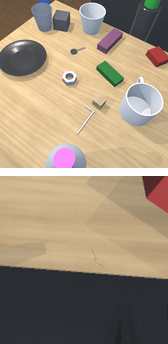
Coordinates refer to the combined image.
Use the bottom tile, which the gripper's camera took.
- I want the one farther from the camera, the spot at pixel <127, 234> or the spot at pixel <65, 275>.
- The spot at pixel <65, 275> sits farther back.
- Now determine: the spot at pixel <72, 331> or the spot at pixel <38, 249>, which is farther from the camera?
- I think the spot at pixel <72, 331>.
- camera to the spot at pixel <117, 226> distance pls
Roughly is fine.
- I'd estimate 0.16 m.
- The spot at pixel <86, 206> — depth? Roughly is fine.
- Looks like 0.15 m.
